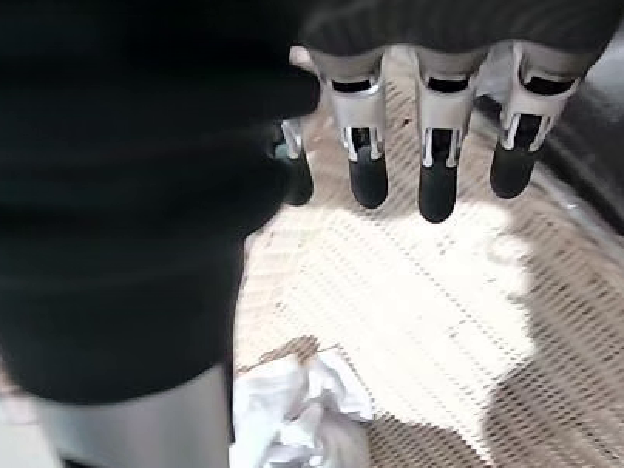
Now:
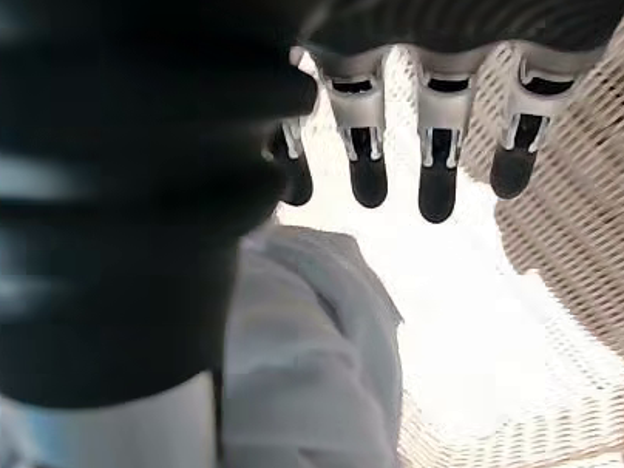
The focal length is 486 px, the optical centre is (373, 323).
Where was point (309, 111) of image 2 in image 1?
on the gripper
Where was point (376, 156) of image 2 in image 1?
on the gripper
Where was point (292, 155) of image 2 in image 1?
on the gripper
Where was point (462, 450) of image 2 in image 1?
out of view
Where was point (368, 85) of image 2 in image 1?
on the gripper
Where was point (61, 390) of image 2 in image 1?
on the gripper
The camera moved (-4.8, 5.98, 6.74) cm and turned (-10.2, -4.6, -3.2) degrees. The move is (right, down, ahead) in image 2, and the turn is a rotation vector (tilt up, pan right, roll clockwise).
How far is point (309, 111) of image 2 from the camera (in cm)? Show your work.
In image 1: it moves with the camera, so can't triangulate
Depth by eye ≈ 6.8 cm
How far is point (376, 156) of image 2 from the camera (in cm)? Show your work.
In image 1: it moves with the camera, so can't triangulate
Depth by eye ≈ 16.4 cm
